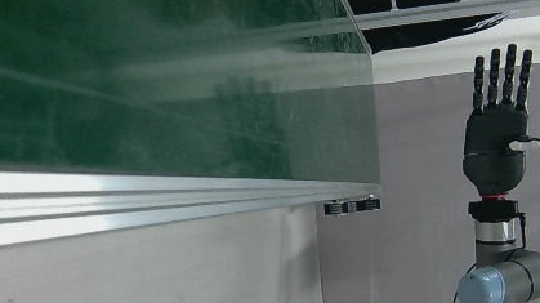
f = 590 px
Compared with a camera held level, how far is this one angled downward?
~15 degrees
